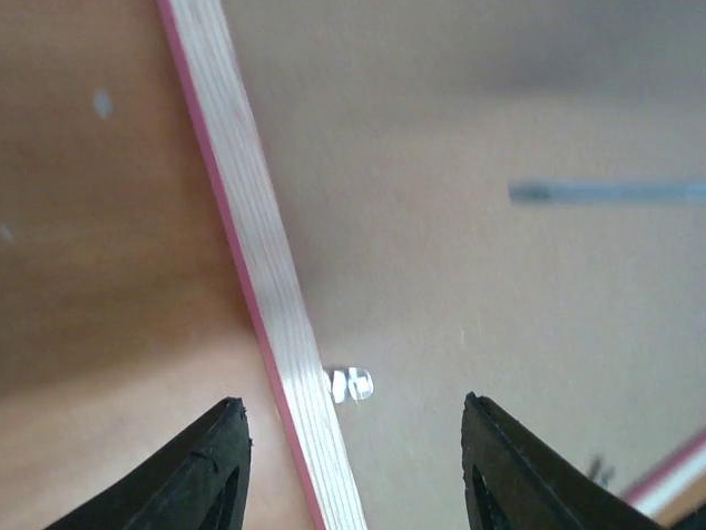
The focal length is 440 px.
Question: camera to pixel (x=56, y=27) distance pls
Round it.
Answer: around 12 cm

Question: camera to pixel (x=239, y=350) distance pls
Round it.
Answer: around 15 cm

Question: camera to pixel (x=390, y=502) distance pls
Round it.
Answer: around 18 cm

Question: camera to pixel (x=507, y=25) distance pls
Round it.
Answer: around 19 cm

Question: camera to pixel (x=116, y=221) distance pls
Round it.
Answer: around 13 cm

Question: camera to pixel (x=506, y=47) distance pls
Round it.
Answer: around 19 cm

